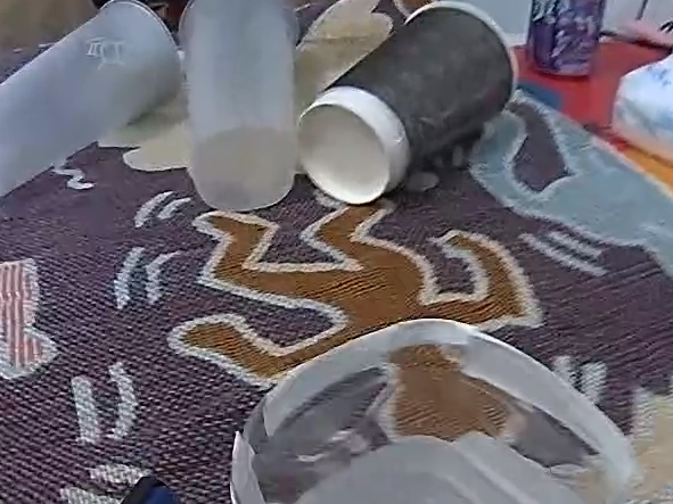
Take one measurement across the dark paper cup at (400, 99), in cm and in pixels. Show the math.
Actual size ≈ 7.4 cm
Edges: (363, 58), (450, 155)
Apparent size = sqrt((450 - 363)^2 + (155 - 58)^2) = 130 px
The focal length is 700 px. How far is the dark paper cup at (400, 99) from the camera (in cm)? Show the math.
Distance from the camera = focal length * actual size / apparent size = 700 * 7.4 / 130 = 39.8 cm
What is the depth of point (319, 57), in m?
0.527
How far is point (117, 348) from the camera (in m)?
0.275
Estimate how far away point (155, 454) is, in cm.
23.0
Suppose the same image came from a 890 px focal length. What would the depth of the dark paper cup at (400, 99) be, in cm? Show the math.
Distance from the camera = focal length * actual size / apparent size = 890 * 7.4 / 130 = 50.7 cm
